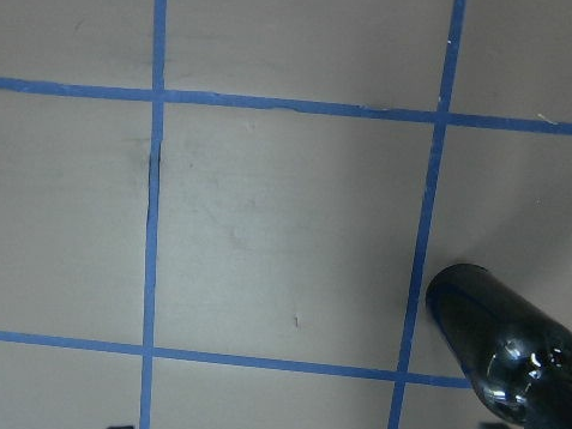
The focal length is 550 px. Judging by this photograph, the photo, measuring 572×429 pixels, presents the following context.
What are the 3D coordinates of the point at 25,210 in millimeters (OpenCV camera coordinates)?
(-236, -4, 494)

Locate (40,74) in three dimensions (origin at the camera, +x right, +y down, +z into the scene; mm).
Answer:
(-211, -120, 471)

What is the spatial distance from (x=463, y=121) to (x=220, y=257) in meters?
0.240

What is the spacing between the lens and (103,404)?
0.530 meters

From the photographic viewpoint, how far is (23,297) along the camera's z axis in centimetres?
51.0

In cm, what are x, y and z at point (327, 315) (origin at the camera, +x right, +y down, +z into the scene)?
(3.8, 9.3, 50.9)

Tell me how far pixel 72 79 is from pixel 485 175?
1.189 feet

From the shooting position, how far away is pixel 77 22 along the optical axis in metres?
0.463

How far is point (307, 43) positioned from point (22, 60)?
0.798 feet

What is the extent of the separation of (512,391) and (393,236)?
0.187 meters

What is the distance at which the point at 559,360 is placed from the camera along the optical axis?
33.5cm

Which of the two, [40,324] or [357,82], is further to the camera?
[40,324]

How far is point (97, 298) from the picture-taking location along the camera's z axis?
0.509 meters

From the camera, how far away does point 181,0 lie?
45.9cm

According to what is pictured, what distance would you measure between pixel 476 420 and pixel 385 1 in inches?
15.20

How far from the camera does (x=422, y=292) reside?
504mm

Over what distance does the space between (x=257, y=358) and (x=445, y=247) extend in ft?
0.657

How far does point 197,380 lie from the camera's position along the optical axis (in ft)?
1.718

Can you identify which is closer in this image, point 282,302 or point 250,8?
point 250,8

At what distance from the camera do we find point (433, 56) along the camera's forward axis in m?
0.465

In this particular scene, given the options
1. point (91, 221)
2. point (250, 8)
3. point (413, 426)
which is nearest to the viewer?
point (250, 8)

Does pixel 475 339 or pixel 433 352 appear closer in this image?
pixel 475 339

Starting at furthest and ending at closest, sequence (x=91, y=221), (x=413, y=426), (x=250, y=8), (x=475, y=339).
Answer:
1. (x=413, y=426)
2. (x=91, y=221)
3. (x=250, y=8)
4. (x=475, y=339)
